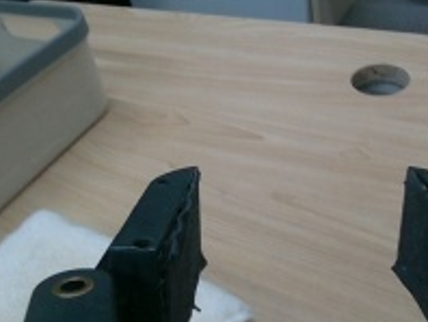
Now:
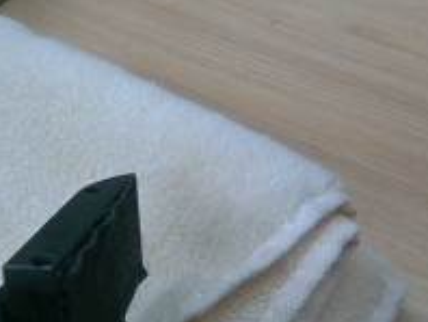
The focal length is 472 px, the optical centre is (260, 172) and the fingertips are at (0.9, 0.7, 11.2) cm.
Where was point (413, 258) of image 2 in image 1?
out of view
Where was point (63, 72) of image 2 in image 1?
[90, 249]
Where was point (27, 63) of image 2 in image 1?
[68, 244]
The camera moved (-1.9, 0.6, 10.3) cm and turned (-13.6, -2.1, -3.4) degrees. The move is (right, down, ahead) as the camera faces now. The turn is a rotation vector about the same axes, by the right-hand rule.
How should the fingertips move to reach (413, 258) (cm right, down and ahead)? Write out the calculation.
In image 1: out of view, so can't triangulate
Depth ≈ 15.0 cm
Right of the camera = (x − centre x) × depth ÷ focal length = (413 − 260) × 15.0 ÷ 472 = 4.9 cm
Down from the camera = (y − centre y) × depth ÷ focal length = (258 − 172) × 15.0 ÷ 472 = 2.7 cm
From the fingertips = (right, down, depth) − fingertips = (4.9, 2.7, 15.0) − (0.9, 0.7, 11.2) = (4.0, 2.0, 3.8) cm
Between the fingers? no
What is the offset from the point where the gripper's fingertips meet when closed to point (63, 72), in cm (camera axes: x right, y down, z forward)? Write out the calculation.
In image 1: (90, 249)
Lens distortion: small
Without the rotation = (90, 249) rotated by (13.6, 2.1, 3.4) degrees = (110, 127)
Disparity in y = 127 − 72 = 55 px
Pixels from centre = 127 − 172 = -45 px
Depth = (focal length × move down − pixels from centre × move ahead) ÷ disparity = (472 × 0.6 − (-45) × 10.3) ÷ 55 = (283.2 − (-463.5)) ÷ 55 = 746.7 ÷ 55 = 13.6 cm
Right of the camera = (x − centre x) × depth ÷ focal length = (63 − 260) × 13.6 ÷ 472 = -5.7 cm
Down from the camera = (y − centre y) × depth ÷ focal length = (72 − 172) × 13.6 ÷ 472 = -2.9 cm
From the fingertips = (right, down, depth) − fingertips = (-5.7, -2.9, 13.6) − (0.9, 0.7, 11.2) = (-6.6, -3.6, 2.4) cm
Between the fingers? no
